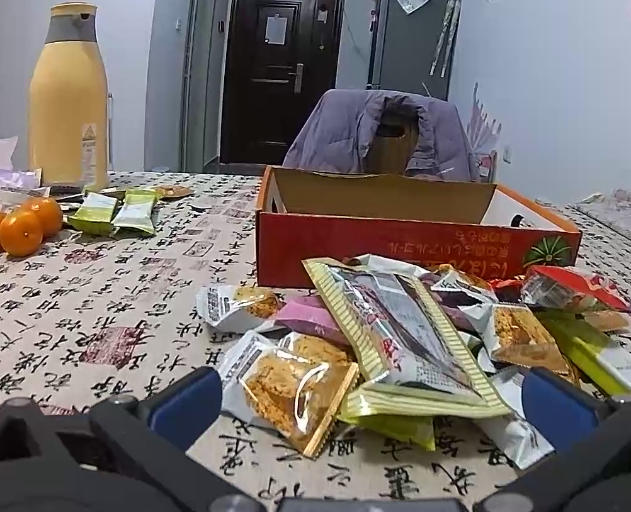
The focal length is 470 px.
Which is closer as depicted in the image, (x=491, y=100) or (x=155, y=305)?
(x=155, y=305)

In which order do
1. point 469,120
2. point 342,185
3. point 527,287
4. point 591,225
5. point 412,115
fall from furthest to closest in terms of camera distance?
point 469,120
point 412,115
point 591,225
point 342,185
point 527,287

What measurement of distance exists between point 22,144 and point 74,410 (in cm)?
323.6

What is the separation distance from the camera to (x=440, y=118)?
1.389 meters

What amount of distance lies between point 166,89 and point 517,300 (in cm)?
324.7

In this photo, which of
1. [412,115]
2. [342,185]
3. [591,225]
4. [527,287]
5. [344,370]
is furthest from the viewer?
[412,115]

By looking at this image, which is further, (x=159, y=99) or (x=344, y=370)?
(x=159, y=99)

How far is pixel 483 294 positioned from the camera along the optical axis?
0.367m

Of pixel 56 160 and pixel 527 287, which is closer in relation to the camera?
pixel 527 287

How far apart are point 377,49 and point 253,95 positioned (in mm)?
2053

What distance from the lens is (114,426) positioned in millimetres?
81

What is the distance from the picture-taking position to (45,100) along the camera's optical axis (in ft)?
1.999

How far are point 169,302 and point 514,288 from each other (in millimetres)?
299

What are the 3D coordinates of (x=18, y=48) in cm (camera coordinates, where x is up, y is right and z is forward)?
(138.1, -207.0, 251.0)

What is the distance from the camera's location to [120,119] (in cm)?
273.8

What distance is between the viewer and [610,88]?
1.219m

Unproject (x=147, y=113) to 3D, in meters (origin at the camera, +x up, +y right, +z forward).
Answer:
(0.902, -1.097, 2.794)

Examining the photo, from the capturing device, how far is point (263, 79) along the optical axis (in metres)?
4.739

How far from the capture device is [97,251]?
1.591ft

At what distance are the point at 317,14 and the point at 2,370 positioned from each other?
4.988m

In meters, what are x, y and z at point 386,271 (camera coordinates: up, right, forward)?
(-0.013, 0.058, 0.383)

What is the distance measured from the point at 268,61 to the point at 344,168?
379.0 cm

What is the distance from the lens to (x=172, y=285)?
1.375 ft
